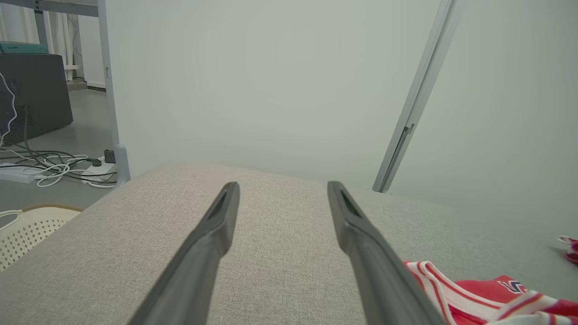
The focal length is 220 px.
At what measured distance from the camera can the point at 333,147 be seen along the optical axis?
0.778m

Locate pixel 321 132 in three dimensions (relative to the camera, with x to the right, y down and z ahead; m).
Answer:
(0.114, -0.085, 0.759)

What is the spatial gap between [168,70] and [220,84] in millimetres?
167

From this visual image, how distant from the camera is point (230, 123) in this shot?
29.78 inches

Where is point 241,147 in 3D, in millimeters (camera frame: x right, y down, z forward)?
(-166, -34, 789)

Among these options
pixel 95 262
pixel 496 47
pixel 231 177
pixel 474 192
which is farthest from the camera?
pixel 474 192

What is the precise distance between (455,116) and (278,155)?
1.991 feet

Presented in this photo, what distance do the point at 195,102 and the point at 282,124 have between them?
0.294 metres

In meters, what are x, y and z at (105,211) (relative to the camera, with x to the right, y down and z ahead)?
(-0.278, 0.082, 0.331)

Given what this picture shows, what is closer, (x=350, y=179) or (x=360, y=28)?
(x=360, y=28)

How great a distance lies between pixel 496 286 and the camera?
237mm

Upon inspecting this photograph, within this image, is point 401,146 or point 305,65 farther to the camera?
point 401,146

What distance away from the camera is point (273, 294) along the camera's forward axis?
0.239m

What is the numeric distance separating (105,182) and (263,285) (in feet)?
3.963

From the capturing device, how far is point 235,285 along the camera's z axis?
0.241 meters

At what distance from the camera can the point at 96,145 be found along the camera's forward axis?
1.436 m

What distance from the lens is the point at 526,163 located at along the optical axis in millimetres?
752

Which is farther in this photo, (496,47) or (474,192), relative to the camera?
(474,192)

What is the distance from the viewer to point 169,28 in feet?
2.115

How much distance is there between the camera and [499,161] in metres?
0.763

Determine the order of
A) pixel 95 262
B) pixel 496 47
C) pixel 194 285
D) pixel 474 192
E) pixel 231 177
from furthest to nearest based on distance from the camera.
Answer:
1. pixel 474 192
2. pixel 496 47
3. pixel 231 177
4. pixel 95 262
5. pixel 194 285

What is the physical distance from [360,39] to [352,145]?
33.2 cm

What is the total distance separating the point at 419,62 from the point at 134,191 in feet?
2.660
